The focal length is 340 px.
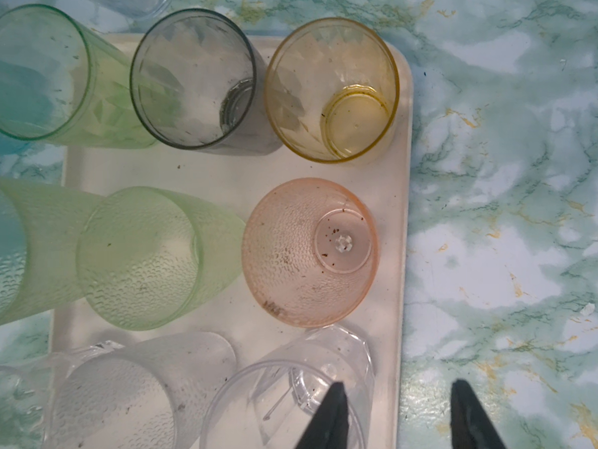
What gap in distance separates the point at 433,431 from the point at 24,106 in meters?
0.339

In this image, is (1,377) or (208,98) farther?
(1,377)

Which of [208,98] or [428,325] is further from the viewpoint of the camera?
[208,98]

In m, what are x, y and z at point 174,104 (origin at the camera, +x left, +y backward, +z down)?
(0.074, -0.243, -0.072)

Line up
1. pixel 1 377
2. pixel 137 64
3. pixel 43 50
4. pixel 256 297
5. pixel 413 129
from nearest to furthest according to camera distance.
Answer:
1. pixel 256 297
2. pixel 137 64
3. pixel 413 129
4. pixel 43 50
5. pixel 1 377

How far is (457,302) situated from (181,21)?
0.242 metres

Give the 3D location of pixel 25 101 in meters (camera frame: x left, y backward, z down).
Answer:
(0.164, -0.270, -0.074)

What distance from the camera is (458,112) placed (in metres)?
0.228

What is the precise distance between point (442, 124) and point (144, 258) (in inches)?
8.07

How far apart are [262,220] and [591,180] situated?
0.740ft

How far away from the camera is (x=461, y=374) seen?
0.231m

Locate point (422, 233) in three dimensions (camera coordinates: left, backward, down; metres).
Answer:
(-0.093, -0.239, 0.007)

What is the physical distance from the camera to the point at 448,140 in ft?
0.759

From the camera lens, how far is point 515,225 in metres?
0.215

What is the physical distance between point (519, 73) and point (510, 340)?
18.4 centimetres

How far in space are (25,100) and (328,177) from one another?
0.194 metres

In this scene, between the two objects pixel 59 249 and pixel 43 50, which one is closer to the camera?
pixel 59 249

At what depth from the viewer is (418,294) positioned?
0.241 meters

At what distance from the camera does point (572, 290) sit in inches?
7.95

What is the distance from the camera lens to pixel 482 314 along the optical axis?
0.737ft

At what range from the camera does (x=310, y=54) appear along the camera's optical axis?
20.4cm

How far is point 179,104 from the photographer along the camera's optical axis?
0.814ft

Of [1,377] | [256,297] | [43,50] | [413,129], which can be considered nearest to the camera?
[256,297]
